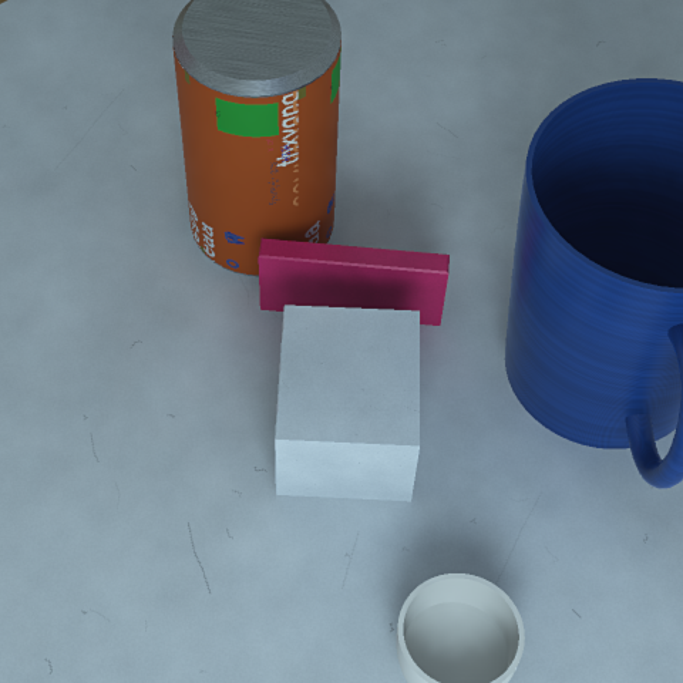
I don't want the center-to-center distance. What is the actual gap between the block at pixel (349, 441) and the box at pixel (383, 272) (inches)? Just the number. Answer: 1.0
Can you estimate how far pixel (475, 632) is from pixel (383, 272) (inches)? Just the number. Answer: 6.0
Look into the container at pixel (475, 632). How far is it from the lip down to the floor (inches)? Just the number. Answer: 0.8
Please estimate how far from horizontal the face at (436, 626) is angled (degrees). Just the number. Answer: 0
